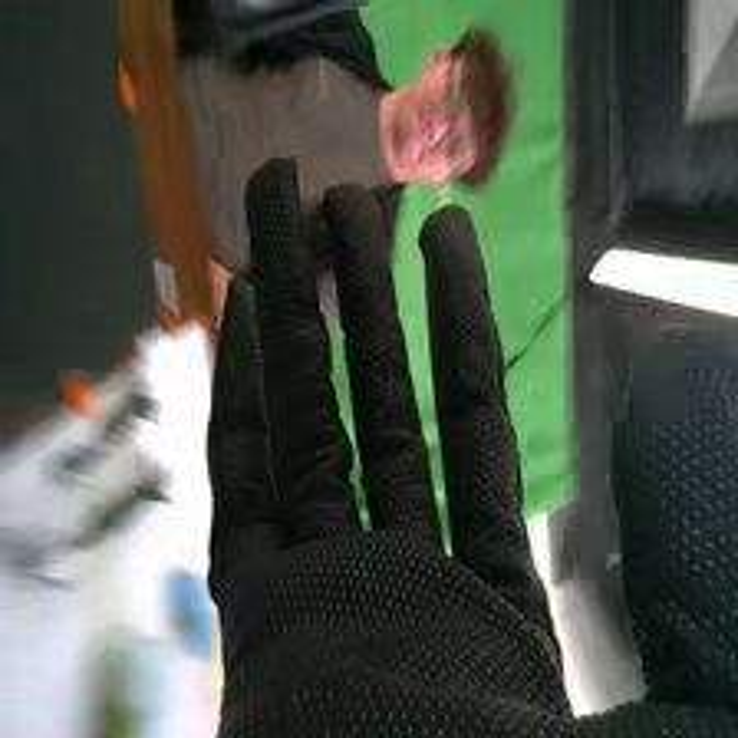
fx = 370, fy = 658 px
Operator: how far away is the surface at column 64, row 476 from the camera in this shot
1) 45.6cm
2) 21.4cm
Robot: 2
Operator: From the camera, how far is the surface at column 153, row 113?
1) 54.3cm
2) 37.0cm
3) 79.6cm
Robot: 2
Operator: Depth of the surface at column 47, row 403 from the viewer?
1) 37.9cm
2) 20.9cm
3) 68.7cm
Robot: 2
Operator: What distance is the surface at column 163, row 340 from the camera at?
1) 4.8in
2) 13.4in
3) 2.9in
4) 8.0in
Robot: 2
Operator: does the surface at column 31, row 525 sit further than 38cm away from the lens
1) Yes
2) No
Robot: 2
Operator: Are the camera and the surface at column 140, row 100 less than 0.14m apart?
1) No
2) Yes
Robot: 1
